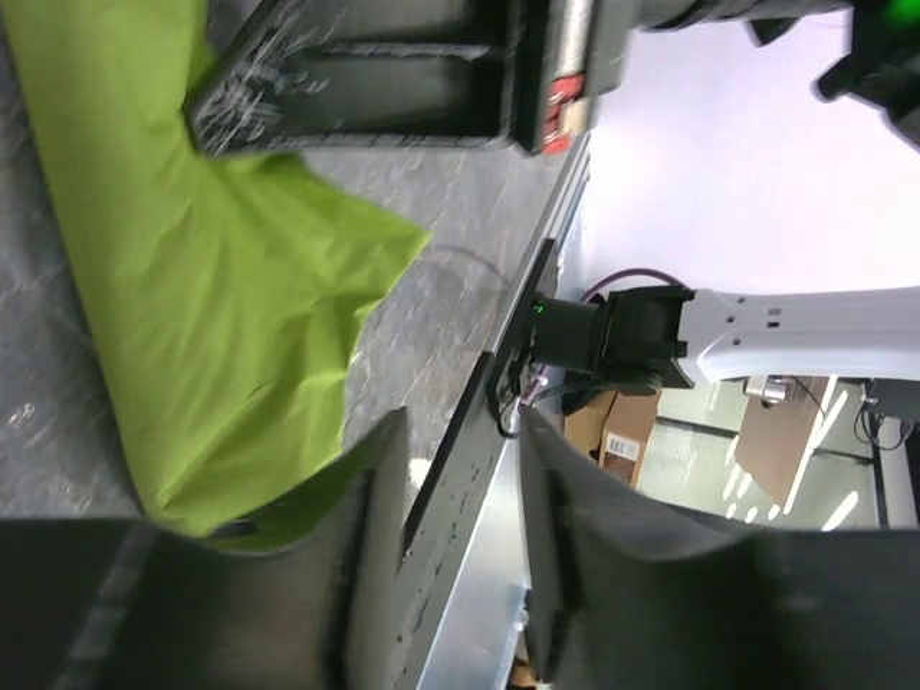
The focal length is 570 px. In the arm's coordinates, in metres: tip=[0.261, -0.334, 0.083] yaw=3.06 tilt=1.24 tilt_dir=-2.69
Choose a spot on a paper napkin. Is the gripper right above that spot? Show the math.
Paper napkin: at (216, 288)
Where the gripper would land: (233, 374)
Gap right in the image ≈ -0.001 m
Gap up in the image ≈ 0.029 m
Image right, in the arm's axes = (cos(yaw), sin(yaw)) = (cos(3.06), sin(3.06)) = (-0.997, 0.082)
Image up, in the arm's axes = (-sin(yaw), cos(yaw)) = (-0.082, -0.997)
Move = gap right × image right + gap up × image up = -0.001 × (-0.997, 0.082) + 0.029 × (-0.082, -0.997) = (-0.001, -0.029) m
Goal = tip + move = (0.261, -0.334) + (-0.001, -0.029) = (0.260, -0.363) m
Length of the move = √((-0.001)² + (-0.029)²) = 0.029 m
Lined up (within 0.02 m)? 0.029 ≥ 0.02, so no
